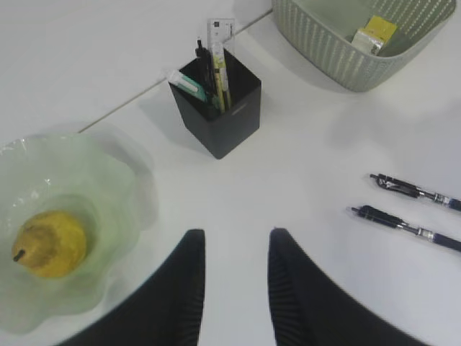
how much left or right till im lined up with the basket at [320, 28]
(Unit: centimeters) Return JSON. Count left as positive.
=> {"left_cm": -10.1}
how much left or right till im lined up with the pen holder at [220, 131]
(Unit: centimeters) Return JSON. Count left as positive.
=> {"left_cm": 1.6}
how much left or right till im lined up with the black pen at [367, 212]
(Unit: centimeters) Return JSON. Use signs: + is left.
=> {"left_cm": -15.3}
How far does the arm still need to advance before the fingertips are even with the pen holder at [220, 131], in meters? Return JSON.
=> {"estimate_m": 0.274}
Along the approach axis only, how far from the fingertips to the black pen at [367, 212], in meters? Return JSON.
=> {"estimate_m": 0.262}
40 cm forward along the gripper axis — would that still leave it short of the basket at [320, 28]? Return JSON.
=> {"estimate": false}
